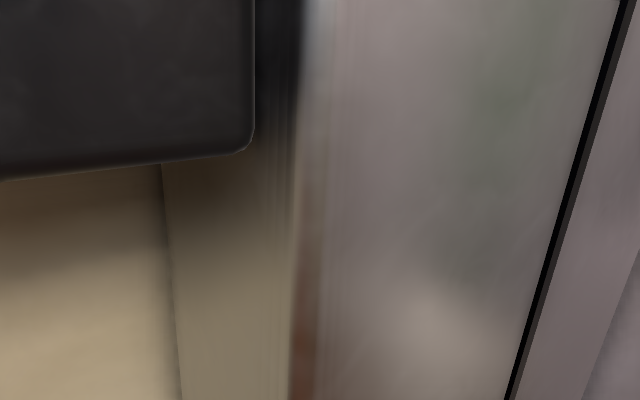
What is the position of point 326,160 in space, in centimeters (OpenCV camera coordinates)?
(0.4, -2.4, 24.5)

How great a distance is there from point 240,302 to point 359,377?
0.394 ft

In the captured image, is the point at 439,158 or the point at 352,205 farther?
the point at 439,158

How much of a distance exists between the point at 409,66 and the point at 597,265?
567 millimetres

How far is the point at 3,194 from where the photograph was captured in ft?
1.397

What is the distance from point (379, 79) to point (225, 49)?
0.303 feet

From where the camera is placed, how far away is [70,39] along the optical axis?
192 millimetres

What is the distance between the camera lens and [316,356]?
30.1 centimetres

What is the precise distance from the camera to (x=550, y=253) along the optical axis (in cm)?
49.3

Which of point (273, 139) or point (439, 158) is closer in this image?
point (273, 139)

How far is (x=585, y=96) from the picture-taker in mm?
419

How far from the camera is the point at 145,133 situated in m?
0.226

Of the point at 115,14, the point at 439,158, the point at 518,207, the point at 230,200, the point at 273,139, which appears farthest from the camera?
the point at 518,207

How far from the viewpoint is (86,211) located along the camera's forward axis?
1.570 ft

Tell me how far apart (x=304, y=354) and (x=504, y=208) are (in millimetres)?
238

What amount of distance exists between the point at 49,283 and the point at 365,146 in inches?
17.04

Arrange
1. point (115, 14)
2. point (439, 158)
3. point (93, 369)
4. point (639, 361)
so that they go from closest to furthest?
point (115, 14) → point (439, 158) → point (93, 369) → point (639, 361)

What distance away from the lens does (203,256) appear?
1.392 ft

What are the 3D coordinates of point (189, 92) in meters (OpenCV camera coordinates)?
(-0.074, -0.061, 0.232)

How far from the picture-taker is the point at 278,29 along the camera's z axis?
0.775 feet

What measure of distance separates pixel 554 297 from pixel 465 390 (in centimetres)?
19.5

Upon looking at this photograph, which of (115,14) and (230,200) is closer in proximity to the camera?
(115,14)

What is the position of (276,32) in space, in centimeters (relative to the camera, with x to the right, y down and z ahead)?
(-2.5, -9.8, 23.9)
